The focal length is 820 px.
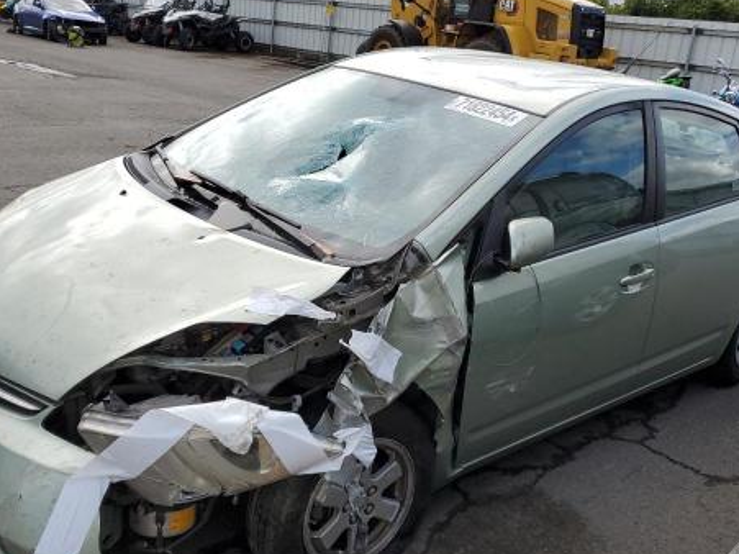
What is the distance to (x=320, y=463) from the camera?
2.34 meters

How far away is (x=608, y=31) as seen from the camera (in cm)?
2012

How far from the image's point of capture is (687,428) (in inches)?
162

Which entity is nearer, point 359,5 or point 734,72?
point 734,72

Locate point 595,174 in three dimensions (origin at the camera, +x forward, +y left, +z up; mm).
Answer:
(3319, -909, 410)

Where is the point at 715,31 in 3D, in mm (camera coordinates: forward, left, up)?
(18089, -7522, 5318)

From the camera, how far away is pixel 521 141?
306cm

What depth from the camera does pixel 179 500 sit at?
87.2 inches

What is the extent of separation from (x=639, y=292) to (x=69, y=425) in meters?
2.26

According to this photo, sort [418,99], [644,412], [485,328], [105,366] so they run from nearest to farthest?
1. [105,366]
2. [485,328]
3. [418,99]
4. [644,412]

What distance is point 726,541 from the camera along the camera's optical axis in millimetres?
3232

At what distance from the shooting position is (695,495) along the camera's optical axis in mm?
3548

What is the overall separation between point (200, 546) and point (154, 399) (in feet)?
2.63

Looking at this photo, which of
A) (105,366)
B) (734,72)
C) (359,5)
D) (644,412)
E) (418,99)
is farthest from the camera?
(359,5)

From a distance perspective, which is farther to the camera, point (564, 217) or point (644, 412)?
point (644, 412)

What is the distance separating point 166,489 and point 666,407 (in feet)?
9.90

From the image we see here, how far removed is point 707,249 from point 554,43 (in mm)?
13103

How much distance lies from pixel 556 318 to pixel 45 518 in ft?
6.10

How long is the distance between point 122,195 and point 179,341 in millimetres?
969

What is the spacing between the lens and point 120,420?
218 cm

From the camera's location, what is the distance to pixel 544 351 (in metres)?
3.06

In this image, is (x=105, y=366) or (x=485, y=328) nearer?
(x=105, y=366)

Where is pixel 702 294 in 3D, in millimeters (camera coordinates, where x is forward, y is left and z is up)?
(3792, -1539, -80)
